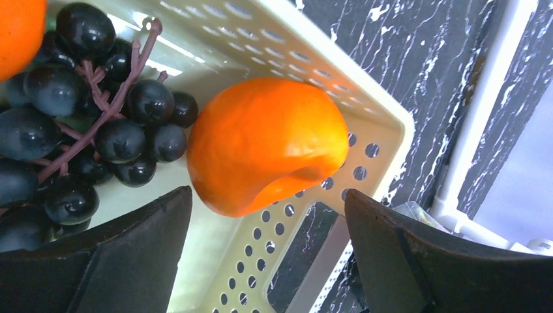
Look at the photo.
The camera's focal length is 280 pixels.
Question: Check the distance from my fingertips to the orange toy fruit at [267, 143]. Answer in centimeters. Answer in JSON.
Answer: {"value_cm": 4.2}

